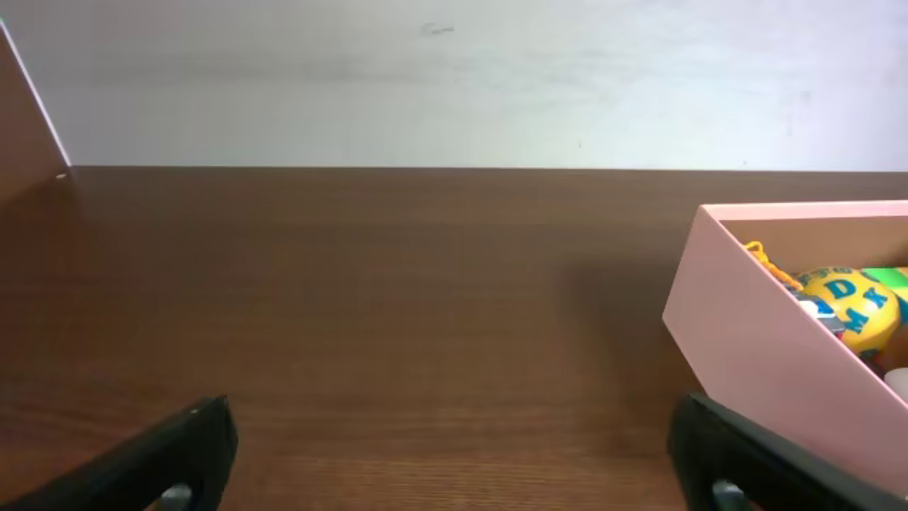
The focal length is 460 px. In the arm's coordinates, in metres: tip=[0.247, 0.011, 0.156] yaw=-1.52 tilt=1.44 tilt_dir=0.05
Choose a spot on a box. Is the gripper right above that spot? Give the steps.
Box: pixel (776, 369)
Where the gripper would land: below the image
Gap right in the image: about 0.174 m
Gap up in the image: about 0.111 m
Image right, in the arm's axes = (cos(yaw), sin(yaw)) = (cos(-1.52), sin(-1.52)) = (0.051, -0.999)
Image up, in the arm's axes = (-sin(yaw), cos(yaw)) = (0.999, 0.051)
Move = gap right * image right + gap up * image up = 0.174 * (0.051, -0.999) + 0.111 * (0.999, 0.051) = (0.120, -0.168) m
Goal = tip + move = (0.247, 0.011) + (0.120, -0.168) = (0.367, -0.157) m
Distance to move = sqrt(0.120^2 + (-0.168)^2) = 0.206 m
Lined up (within 0.02 m)? 0.206 >= 0.02, so no
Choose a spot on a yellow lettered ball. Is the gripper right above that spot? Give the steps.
Yellow lettered ball: pixel (861, 303)
Where the gripper would land: below the image
Gap right in the image: about 0.263 m
Gap up in the image: about 0.168 m
Image right, in the arm's axes = (cos(yaw), sin(yaw)) = (cos(-1.52), sin(-1.52)) = (0.051, -0.999)
Image up, in the arm's axes = (-sin(yaw), cos(yaw)) = (0.999, 0.051)
Move = gap right * image right + gap up * image up = 0.263 * (0.051, -0.999) + 0.168 * (0.999, 0.051) = (0.181, -0.254) m
Goal = tip + move = (0.247, 0.011) + (0.181, -0.254) = (0.428, -0.243) m
Distance to move = sqrt(0.181^2 + (-0.254)^2) = 0.312 m
Lined up (within 0.02 m)? 0.312 >= 0.02, so no
